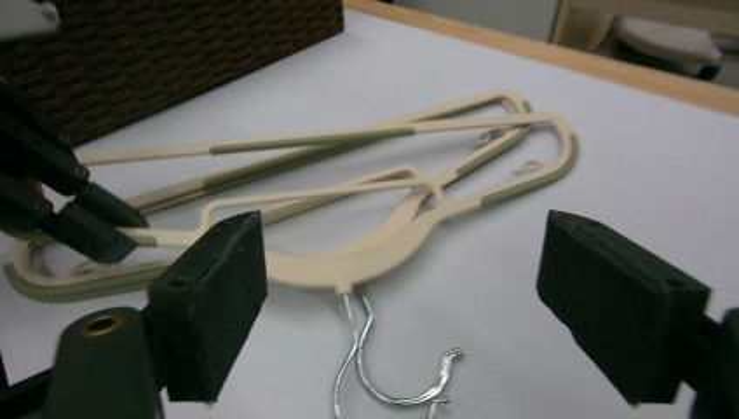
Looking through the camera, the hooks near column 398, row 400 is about 7.0 inches away.
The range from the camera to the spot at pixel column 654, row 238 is 9.2 inches.
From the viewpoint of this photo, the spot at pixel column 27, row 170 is 8.0 inches away.
